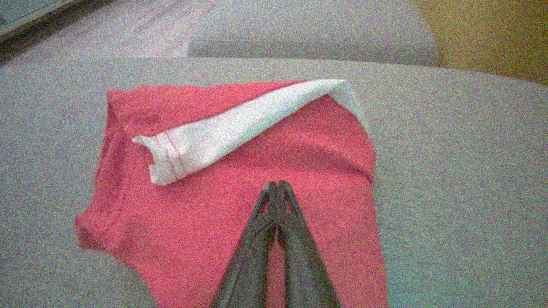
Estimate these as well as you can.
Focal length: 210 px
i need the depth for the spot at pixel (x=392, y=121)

20 centimetres.

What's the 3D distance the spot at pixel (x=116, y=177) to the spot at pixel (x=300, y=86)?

12 centimetres.

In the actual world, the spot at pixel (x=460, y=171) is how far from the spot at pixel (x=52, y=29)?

277 centimetres.

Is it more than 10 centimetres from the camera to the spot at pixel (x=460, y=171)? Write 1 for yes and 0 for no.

1

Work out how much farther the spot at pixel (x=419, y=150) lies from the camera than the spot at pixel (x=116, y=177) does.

5 centimetres.

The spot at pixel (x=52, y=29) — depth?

164 centimetres.

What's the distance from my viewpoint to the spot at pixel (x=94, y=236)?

11 centimetres.

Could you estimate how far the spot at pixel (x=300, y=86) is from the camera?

13 centimetres.

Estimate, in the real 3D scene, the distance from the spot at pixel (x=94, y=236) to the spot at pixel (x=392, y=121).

24 centimetres.

